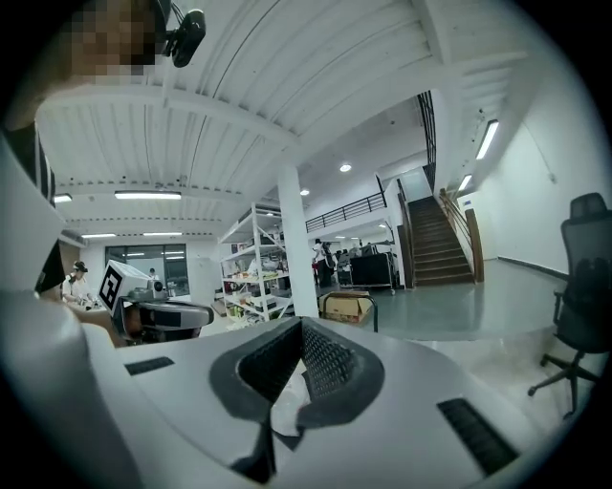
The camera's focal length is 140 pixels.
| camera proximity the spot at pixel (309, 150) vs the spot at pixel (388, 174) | the spot at pixel (309, 150) |
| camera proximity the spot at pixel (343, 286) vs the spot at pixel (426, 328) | the spot at pixel (426, 328) |
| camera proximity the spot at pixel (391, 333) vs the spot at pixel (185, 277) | the spot at pixel (391, 333) |
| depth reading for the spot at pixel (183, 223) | 386 cm |
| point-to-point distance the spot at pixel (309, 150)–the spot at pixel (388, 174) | 763 cm |
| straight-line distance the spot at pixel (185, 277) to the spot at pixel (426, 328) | 733 cm |
